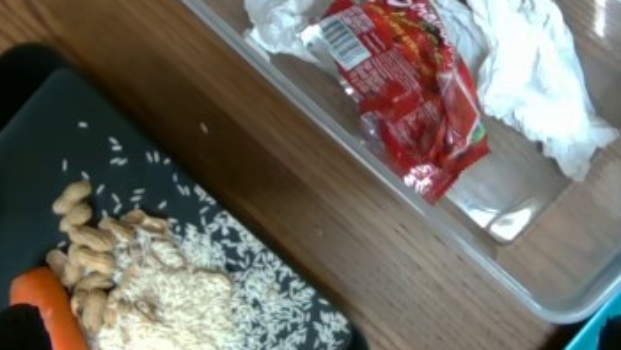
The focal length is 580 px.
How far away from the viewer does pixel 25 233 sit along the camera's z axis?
364 mm

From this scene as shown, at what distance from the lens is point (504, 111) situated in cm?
31.7

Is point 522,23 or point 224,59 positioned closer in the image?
point 522,23

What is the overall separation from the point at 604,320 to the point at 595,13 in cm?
18.1

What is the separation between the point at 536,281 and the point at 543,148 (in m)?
0.080

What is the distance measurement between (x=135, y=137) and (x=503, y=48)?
8.69 inches

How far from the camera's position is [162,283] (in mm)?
349

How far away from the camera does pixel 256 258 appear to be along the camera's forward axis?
353mm

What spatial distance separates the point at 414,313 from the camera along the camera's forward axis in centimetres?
35.3

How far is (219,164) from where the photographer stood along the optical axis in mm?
354

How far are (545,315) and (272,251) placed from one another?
16.1cm

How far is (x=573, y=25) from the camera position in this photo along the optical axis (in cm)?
33.1

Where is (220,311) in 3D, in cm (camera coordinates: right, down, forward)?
(-5.3, 8.1, 35.2)

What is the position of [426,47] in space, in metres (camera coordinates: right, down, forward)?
(0.059, -0.065, 0.290)

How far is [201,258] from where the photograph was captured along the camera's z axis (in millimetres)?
353

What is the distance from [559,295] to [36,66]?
13.33 inches

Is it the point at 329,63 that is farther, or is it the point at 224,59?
the point at 224,59

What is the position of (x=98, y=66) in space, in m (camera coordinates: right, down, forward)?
(-0.131, -0.067, 0.356)

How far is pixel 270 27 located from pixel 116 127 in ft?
0.395

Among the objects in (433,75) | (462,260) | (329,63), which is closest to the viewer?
(433,75)

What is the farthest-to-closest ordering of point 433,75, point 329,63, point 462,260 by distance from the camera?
point 462,260, point 329,63, point 433,75

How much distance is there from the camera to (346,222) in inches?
13.83

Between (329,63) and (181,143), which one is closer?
(329,63)
